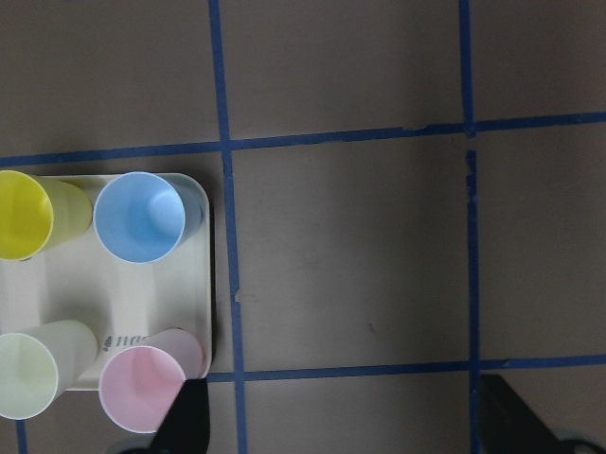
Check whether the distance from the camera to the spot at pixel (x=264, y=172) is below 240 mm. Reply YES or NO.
NO
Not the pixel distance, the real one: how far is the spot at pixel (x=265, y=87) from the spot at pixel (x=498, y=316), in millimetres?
327 mm
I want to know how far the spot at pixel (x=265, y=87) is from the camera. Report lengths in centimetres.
43.2 cm
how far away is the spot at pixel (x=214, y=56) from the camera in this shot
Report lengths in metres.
0.431 m
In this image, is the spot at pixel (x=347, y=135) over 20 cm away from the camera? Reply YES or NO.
YES
